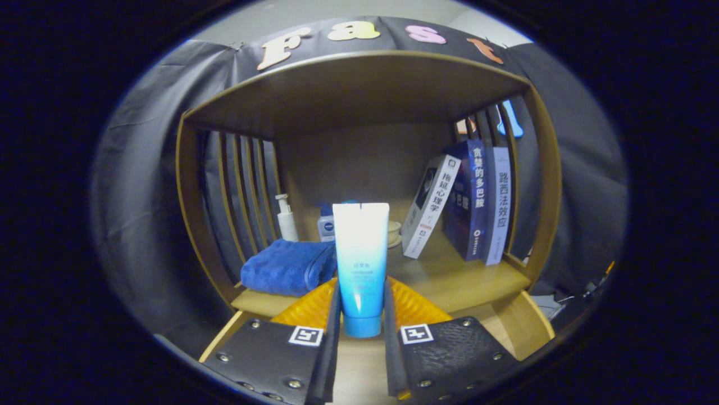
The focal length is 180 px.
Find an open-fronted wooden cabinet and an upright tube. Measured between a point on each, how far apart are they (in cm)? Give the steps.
Open-fronted wooden cabinet: pixel (359, 90), depth: about 23.5 cm
Upright tube: pixel (360, 264), depth: about 11.5 cm
Gap in the image plane: about 26.1 cm
Depth gap = 23.5 - 11.5 = 12.0 cm
Straight-line distance = sqrt(gap in the image plane^2 + depth gap^2) = sqrt(26.1^2 + 12.0^2) = 28.7 cm
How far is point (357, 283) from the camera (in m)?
0.113
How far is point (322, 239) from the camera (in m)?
0.482
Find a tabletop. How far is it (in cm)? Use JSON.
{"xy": [449, 281], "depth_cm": 27.0}
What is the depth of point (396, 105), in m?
0.315
